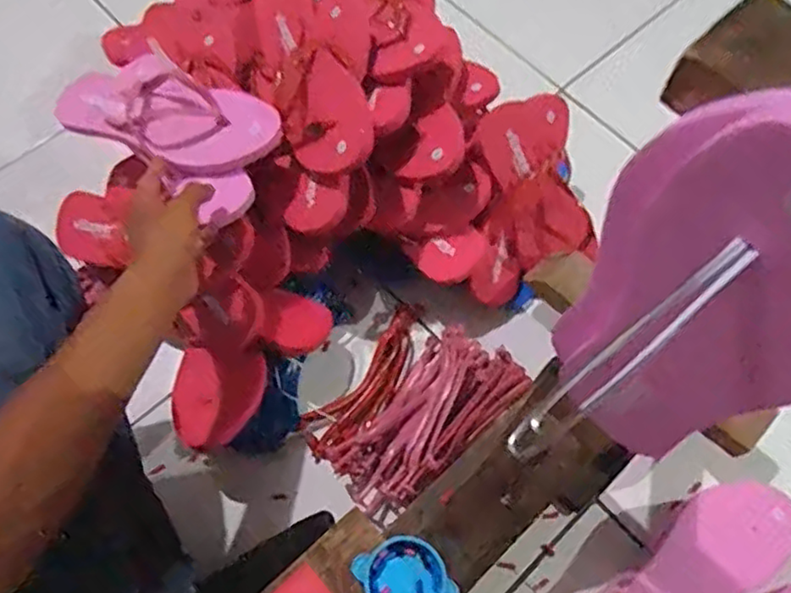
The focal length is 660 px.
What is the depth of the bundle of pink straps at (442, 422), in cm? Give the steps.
Endpoints: (350, 496), (506, 349)
Real size ≈ 23.6 cm
Apparent size = √((506 - 350)² + (496 - 349)²) = 214 px
Distance = focal length × real size / apparent size = 660 × 23.6 / 214 = 72.8 cm
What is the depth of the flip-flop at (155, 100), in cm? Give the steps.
Endpoints: (80, 77), (273, 150)
Real size ≈ 20.3 cm
Apparent size = √((273 - 80)² + (150 - 77)²) = 206 px
Distance = focal length × real size / apparent size = 660 × 20.3 / 206 = 65.0 cm
